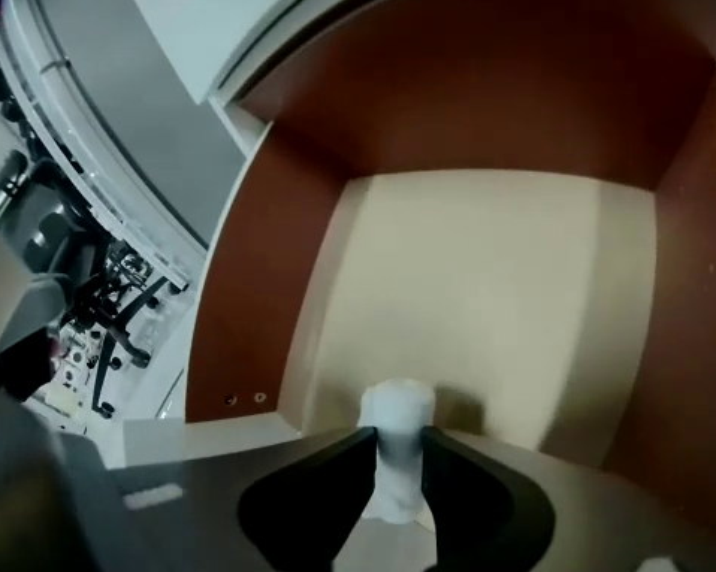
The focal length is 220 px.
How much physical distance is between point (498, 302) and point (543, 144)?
0.332ft

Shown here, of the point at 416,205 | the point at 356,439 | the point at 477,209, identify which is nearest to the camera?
the point at 356,439

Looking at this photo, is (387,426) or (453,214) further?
(453,214)

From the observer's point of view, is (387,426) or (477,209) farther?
(477,209)

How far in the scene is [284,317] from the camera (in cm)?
22.3

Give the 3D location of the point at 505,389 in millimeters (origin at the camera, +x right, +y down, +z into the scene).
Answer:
(79, 55, 97)

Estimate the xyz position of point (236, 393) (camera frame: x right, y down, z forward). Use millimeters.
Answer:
(-120, 99, 196)

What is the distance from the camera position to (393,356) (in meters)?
0.150

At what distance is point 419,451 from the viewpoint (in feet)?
0.292

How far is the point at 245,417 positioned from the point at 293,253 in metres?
0.172

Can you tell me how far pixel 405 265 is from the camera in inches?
6.38

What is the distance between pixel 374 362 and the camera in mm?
159

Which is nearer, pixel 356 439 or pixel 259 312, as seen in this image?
pixel 356 439

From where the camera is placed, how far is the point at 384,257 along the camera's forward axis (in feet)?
0.580

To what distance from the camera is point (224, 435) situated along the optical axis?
167mm

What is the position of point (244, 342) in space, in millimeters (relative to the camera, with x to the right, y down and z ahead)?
(-105, 49, 197)

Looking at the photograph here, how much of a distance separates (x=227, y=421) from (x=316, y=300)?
0.484ft

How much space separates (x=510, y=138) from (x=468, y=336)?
4.96 inches

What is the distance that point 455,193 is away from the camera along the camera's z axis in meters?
0.150

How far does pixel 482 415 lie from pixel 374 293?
0.114 m

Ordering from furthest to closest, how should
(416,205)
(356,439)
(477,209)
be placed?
1. (416,205)
2. (477,209)
3. (356,439)

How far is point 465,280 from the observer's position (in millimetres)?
129

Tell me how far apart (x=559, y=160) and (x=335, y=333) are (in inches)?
8.19
